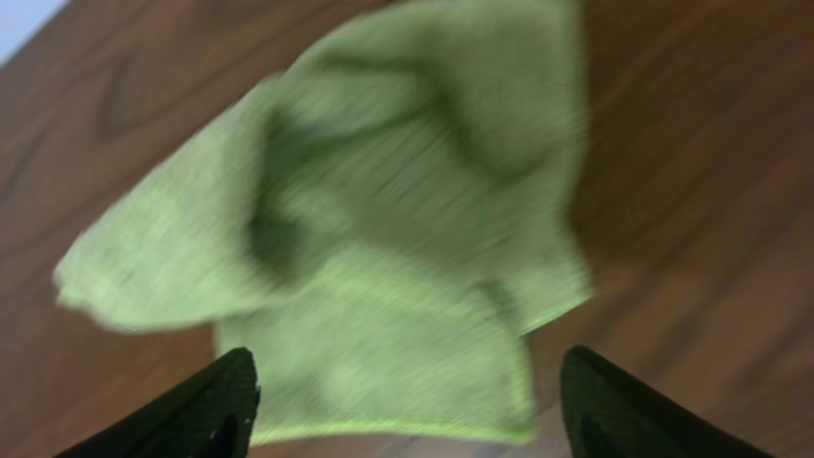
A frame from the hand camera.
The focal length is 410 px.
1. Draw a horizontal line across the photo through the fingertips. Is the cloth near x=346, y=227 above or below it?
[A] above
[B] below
A
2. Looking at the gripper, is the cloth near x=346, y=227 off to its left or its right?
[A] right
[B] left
B
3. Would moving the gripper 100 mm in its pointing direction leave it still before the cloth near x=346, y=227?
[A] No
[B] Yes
A
